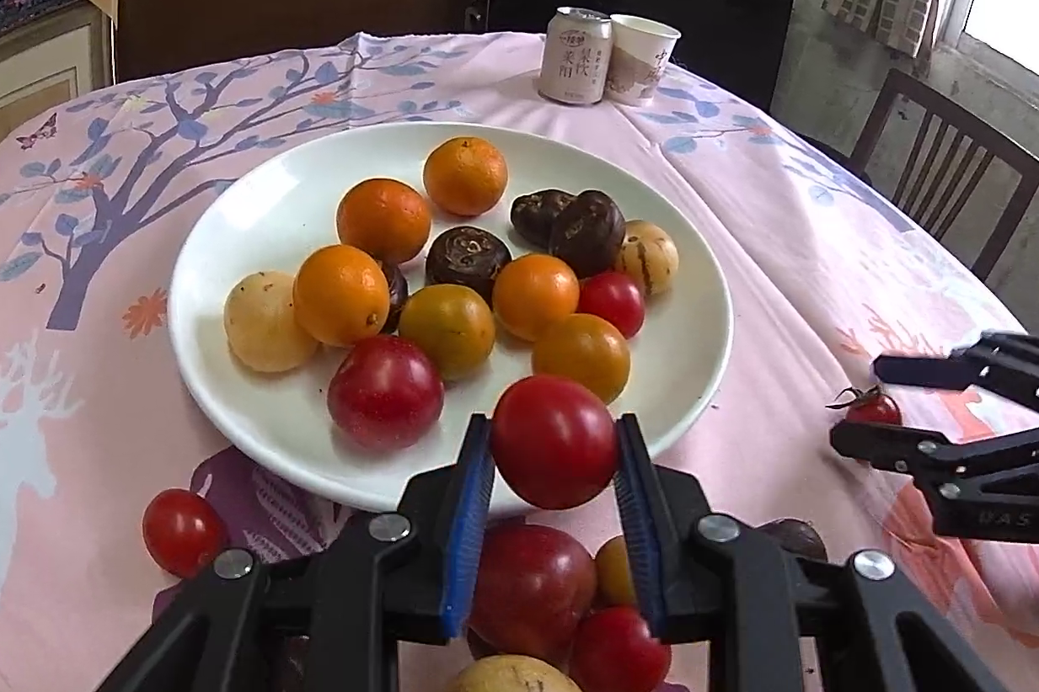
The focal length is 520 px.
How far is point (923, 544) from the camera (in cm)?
17.1
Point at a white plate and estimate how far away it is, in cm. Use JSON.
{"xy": [667, 372], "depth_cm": 21.6}
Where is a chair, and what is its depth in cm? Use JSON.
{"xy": [946, 174], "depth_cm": 72.5}
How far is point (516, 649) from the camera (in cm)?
12.0
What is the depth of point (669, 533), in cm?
7.9
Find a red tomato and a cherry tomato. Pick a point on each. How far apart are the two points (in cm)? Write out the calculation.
Red tomato: pixel (554, 440), depth ≈ 10.5 cm
Cherry tomato: pixel (182, 532), depth ≈ 12.0 cm
Difference across the image ≈ 12.3 cm
Depth difference = 12.0 − 10.5 = 1.5 cm
Distance = √(difference across the image² + depth difference²) = √(12.3² + 1.5²) = 12.4 cm
